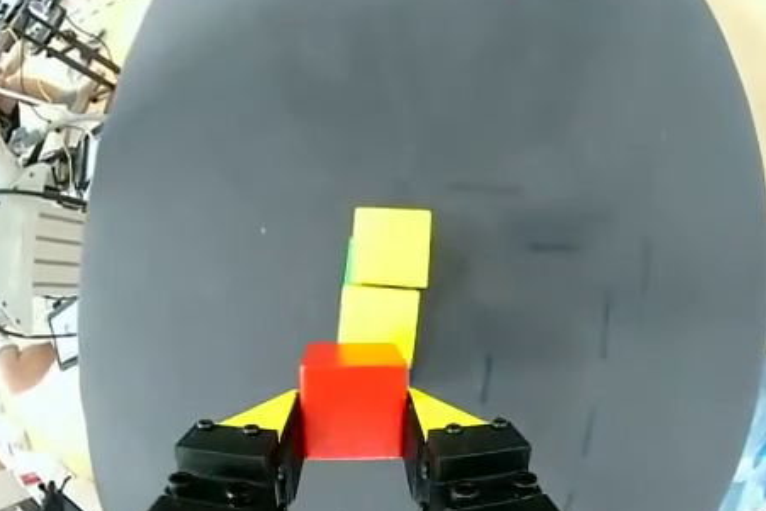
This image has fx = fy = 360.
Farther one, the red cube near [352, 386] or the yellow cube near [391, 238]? I'd go with the yellow cube.
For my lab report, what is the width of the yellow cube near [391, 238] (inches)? 1.2in wide.
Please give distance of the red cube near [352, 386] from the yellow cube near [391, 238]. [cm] ~6.5cm
